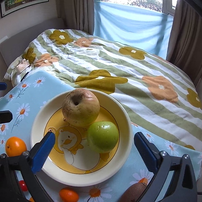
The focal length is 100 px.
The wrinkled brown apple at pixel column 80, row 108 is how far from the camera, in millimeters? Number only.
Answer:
154
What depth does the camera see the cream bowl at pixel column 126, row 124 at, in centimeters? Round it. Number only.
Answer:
17
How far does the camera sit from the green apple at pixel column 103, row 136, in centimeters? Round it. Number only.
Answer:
14
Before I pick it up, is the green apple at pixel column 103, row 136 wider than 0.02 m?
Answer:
yep
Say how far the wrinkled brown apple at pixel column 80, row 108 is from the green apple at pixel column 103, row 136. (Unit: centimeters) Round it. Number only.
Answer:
6
